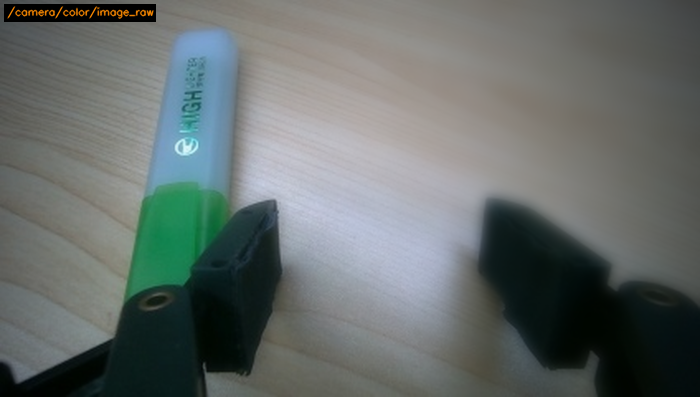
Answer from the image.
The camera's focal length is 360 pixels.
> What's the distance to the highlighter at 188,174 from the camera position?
10.8 centimetres
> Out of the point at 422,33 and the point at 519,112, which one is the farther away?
the point at 422,33
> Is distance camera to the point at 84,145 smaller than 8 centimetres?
no
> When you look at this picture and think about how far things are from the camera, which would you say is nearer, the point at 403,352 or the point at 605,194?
the point at 403,352
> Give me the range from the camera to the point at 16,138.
13.4 centimetres
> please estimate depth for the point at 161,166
11.1 centimetres
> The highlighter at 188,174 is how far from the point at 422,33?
12.1 centimetres
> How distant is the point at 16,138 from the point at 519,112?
19.2 centimetres
